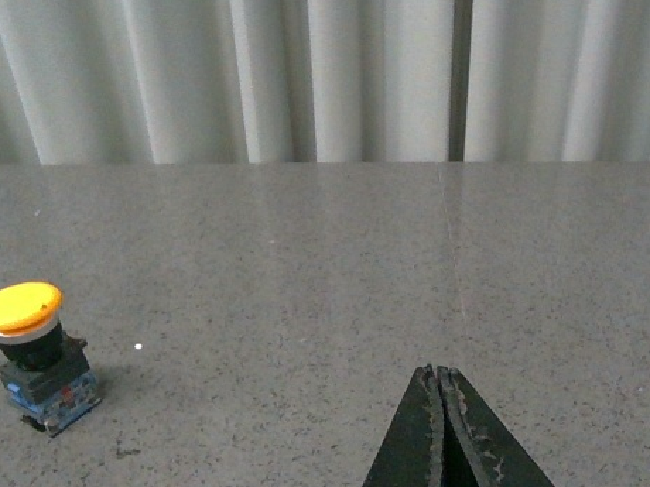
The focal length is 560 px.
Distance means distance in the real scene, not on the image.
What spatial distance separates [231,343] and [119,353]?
0.072m

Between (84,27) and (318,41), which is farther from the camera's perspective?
(84,27)

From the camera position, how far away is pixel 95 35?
0.686 metres

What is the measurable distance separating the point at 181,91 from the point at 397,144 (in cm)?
26.5

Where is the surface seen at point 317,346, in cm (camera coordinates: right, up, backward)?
(-0.5, -6.8, -37.0)

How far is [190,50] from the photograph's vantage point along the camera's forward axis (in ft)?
2.200

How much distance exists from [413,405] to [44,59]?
2.355ft

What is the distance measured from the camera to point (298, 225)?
53.3cm

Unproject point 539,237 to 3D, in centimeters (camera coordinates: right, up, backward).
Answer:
(19.0, 0.5, -48.6)

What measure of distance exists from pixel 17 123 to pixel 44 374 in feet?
1.789

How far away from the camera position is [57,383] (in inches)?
12.25

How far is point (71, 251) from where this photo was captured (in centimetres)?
50.7

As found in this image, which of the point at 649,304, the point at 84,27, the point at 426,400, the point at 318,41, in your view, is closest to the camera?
the point at 426,400

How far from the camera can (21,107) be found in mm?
733

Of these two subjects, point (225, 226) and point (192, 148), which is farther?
point (192, 148)

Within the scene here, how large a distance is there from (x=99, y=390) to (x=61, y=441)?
0.131ft

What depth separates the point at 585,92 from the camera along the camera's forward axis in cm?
62.5

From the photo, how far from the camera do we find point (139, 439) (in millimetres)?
309

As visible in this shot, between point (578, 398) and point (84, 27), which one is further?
point (84, 27)

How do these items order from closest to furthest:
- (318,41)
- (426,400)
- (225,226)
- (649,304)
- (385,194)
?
(426,400) < (649,304) < (225,226) < (385,194) < (318,41)

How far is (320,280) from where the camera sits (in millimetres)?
442

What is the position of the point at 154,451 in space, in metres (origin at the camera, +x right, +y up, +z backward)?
(-0.089, -0.110, -0.301)

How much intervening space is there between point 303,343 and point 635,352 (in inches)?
8.49
